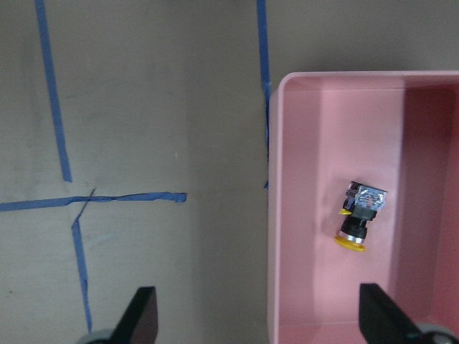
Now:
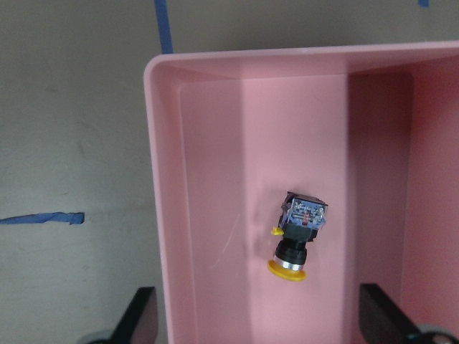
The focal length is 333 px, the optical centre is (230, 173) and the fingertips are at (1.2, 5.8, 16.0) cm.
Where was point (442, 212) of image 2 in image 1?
out of view
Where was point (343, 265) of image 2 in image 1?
[392, 242]
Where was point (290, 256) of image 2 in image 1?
[355, 231]
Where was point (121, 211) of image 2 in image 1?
[216, 193]
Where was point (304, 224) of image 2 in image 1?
[368, 206]
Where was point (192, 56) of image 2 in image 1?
[309, 74]
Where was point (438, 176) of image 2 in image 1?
out of view
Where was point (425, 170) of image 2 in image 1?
out of view
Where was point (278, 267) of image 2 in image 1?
[344, 240]
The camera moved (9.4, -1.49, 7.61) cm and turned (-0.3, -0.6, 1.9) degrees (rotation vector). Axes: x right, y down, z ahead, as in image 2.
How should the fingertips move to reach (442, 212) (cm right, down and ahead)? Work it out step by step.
In image 1: out of view, so can't triangulate
Depth ≈ 28.0 cm
Right of the camera = (x - centre x) · depth / focal length = (442 - 230) · 28.0 / 333 = 17.8 cm
Down from the camera = (y - centre y) · depth / focal length = (212 - 173) · 28.0 / 333 = 3.3 cm
From the fingertips = (right, down, depth) - fingertips = (17.8, 3.3, 28.0) - (1.2, 5.8, 16.0) = (16.6, -2.5, 12.0) cm
Would the fingertips close on that exact spot? no
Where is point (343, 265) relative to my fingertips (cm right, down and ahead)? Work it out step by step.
In image 1: (392, 242)
Lens distortion: small
Without the rotation = (392, 242) rotated by (0.3, 0.6, -1.9) degrees = (398, 235)
Shift in x = 398 - 343 = 55 px
Pixels from centre = 398 - 230 = 168 px
Depth = (focal length · move right - pixels from centre · move ahead) / shift = (333 · 9.4 - 168 · 7.61) / 55 = (3130.2 - 1278.48) / 55 = 1851.72 / 55 = 33.7 cm
Right of the camera = (x - centre x) · depth / focal length = (343 - 230) · 33.7 / 333 = 11.4 cm
Down from the camera = (y - centre y) · depth / focal length = (265 - 173) · 33.7 / 333 = 9.3 cm
From the fingertips = (right, down, depth) - fingertips = (11.4, 9.3, 33.7) - (1.2, 5.8, 16.0) = (10.2, 3.5, 17.7) cm
Would the fingertips close on that exact spot? no
